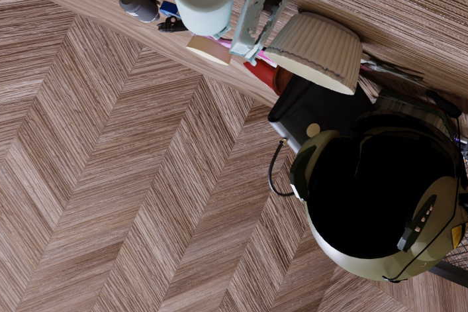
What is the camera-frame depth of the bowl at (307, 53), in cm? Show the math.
Edges: (265, 48), (355, 91)
Real size across the line of sight ~ 11.5 cm
Size in the image = sqrt((355 - 265)**2 + (91 - 48)**2) = 100 px
Focal length ~ 610 px
Distance from the camera = focal length * real size / size in the image = 610 * 11.5 / 100 = 70.2 cm
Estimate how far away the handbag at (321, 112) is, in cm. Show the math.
Edges: (270, 111), (373, 110)
Real size across the line of sight ~ 15.5 cm
Size in the image = sqrt((373 - 270)**2 + (111 - 110)**2) = 103 px
Distance from the camera = focal length * real size / size in the image = 610 * 15.5 / 103 = 91.8 cm
